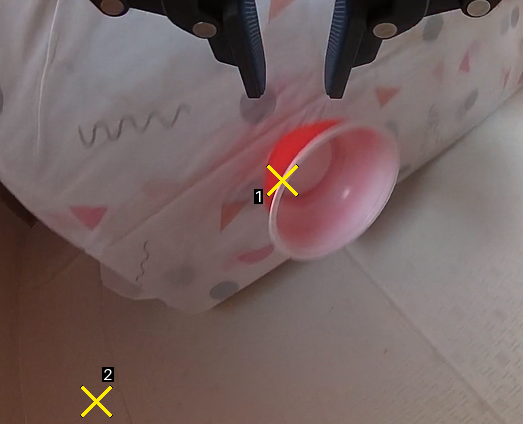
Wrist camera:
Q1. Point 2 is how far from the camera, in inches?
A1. ~13.5 in

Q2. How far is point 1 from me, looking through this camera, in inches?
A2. ~6.6 in

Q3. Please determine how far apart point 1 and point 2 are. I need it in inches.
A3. ~17.0 in

